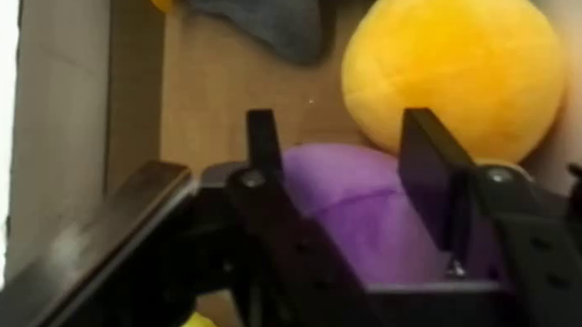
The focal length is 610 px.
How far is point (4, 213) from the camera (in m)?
0.16
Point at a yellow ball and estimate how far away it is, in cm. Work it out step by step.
Position in the image: (453, 62)
Endpoints: (344, 53), (569, 75)
Size in pixels = sqrt((569 - 344)^2 + (75 - 53)^2) = 226 px
Real size ≈ 6.7 cm
Depth = focal length * real size / size in pixels = 610 * 6.7 / 226 = 18.1 cm
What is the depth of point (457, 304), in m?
0.10
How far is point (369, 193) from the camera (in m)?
0.16
